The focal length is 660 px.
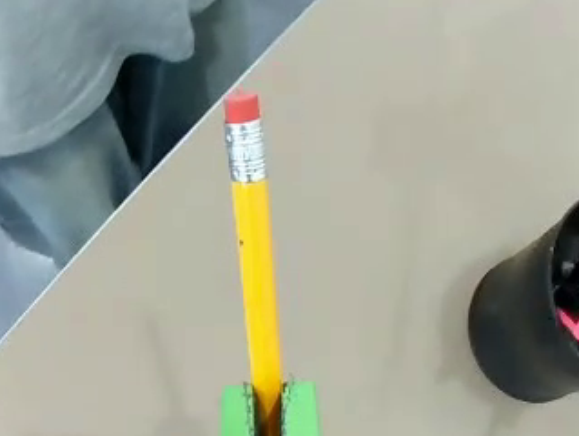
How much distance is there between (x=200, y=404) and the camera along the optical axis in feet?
1.021

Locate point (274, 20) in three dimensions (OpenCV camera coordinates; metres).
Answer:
(-0.029, -0.449, 1.457)

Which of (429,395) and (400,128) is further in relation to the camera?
(400,128)

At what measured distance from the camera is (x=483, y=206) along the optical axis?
1.173 feet

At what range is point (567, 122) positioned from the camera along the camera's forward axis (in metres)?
0.381

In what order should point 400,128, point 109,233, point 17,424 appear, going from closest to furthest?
point 17,424
point 109,233
point 400,128

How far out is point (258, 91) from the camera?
369mm

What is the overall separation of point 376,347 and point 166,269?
11.5 centimetres

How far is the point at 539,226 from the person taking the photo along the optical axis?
0.356m

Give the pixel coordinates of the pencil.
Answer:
(253, 277)

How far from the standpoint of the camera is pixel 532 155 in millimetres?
371

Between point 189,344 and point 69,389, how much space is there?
65 mm

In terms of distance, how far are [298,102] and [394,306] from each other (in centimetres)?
12.5

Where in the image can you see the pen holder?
(570,315)

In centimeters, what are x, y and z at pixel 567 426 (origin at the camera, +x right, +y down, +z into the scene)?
(15.1, 11.0, 32.1)

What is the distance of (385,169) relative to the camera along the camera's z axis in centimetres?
36.0

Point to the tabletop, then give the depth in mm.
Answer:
(425, 77), 381 mm

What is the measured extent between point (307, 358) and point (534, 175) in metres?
0.170

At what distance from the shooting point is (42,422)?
11.86 inches

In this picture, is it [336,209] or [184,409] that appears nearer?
[184,409]
